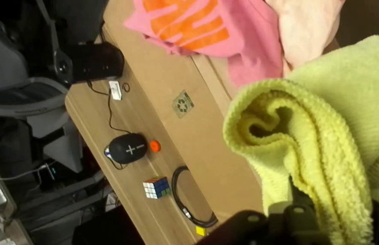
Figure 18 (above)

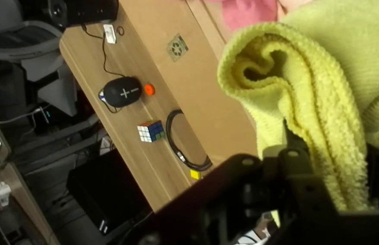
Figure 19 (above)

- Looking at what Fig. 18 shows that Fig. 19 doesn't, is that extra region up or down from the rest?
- up
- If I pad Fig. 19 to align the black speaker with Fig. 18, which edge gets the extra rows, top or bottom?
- top
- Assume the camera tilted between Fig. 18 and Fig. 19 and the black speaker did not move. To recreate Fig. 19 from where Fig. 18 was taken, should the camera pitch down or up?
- down
